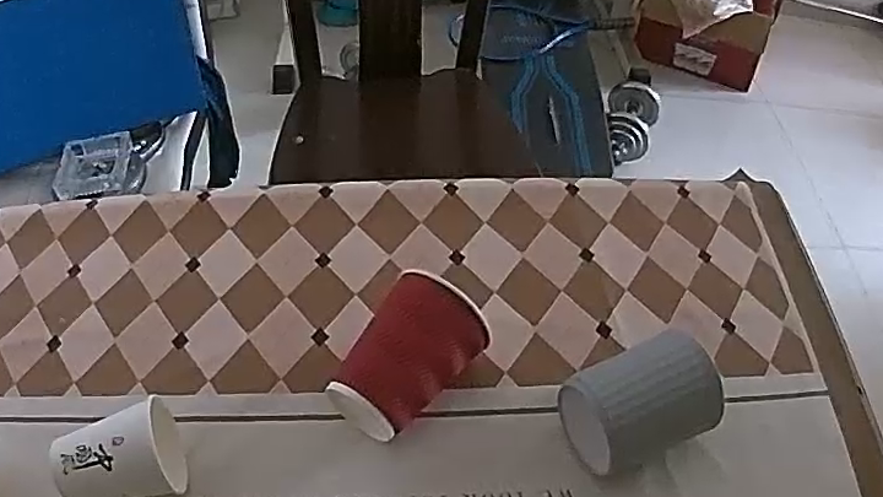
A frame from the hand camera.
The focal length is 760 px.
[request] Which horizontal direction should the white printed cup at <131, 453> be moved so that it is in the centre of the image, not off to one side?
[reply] right
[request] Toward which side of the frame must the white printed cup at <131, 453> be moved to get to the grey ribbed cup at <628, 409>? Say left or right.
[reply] right
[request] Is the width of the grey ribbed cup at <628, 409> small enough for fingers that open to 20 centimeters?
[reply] yes
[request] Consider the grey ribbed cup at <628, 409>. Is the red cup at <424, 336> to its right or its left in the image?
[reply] left
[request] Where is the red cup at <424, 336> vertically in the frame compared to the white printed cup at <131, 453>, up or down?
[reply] up
